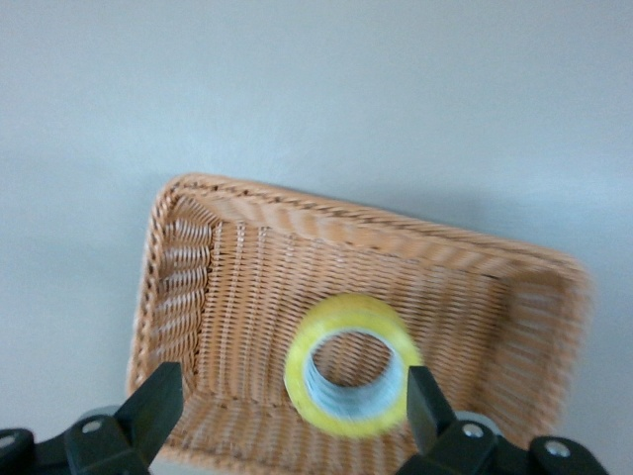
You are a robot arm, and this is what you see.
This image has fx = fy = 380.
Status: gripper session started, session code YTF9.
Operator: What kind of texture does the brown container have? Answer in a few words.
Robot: A woven, wicker-like texture
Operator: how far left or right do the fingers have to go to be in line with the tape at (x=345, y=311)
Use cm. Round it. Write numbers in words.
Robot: Right by three centimetres.
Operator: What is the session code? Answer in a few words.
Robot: The code is YTF9
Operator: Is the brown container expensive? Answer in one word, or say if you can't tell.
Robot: Unknown
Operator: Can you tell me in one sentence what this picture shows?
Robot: A roll of yellow tape sits in a brown woven basket on a pale grey surface, with two black gripper fingers reaching in from the bottom of the view.
